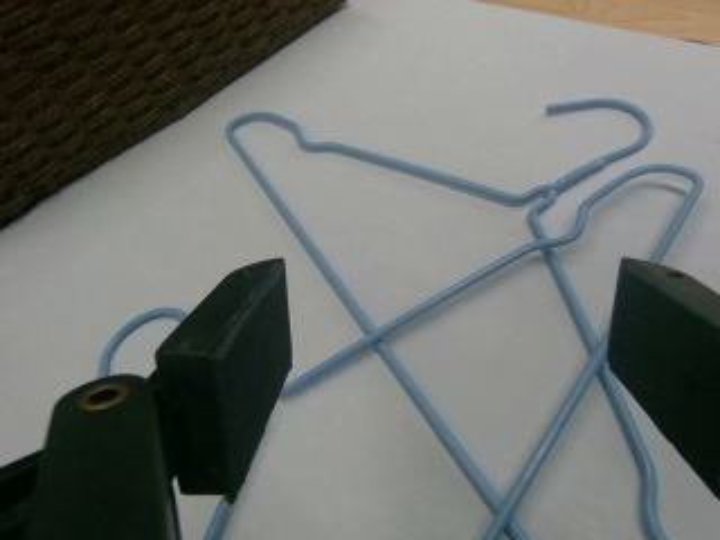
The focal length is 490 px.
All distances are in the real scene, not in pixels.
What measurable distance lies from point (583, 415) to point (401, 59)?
0.931 feet

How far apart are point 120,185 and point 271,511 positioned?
24.9 cm

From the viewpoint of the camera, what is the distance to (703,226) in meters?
0.213

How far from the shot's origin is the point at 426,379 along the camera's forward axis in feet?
0.664

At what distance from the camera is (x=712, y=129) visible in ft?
0.811

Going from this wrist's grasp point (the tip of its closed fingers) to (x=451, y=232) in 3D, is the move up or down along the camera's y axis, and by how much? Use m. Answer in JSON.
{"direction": "up", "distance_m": 0.025}

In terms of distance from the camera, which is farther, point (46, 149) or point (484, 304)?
point (46, 149)

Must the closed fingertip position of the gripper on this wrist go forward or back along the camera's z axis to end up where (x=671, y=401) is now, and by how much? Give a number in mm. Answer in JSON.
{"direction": "back", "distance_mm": 32}

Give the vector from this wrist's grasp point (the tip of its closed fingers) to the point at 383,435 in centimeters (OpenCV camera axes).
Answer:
(-0.9, 5.9, 8.1)

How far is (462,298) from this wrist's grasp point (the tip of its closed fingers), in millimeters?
115

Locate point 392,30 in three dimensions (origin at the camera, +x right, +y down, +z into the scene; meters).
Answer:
(0.027, -0.192, 0.390)

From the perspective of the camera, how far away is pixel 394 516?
0.174 metres

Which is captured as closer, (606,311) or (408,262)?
(606,311)

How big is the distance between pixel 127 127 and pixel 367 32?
19.6 cm

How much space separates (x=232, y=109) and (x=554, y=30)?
0.791 feet

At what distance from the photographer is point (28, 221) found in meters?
0.340

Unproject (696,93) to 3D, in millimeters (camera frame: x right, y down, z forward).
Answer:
(196, -103, 267)

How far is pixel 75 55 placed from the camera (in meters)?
0.320

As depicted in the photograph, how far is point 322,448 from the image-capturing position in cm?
19.6

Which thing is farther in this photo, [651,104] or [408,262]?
[651,104]

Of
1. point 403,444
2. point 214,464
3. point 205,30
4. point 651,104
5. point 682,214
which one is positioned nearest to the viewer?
point 214,464

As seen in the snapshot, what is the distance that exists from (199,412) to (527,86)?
305mm

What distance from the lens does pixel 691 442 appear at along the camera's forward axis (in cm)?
7.5

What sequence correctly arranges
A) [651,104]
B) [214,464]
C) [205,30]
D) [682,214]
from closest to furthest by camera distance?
[214,464] < [682,214] < [651,104] < [205,30]

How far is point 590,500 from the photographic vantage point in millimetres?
159

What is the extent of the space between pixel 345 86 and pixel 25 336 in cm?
24.9

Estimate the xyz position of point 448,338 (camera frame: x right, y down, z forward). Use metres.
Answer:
(0.039, 0.030, 0.211)
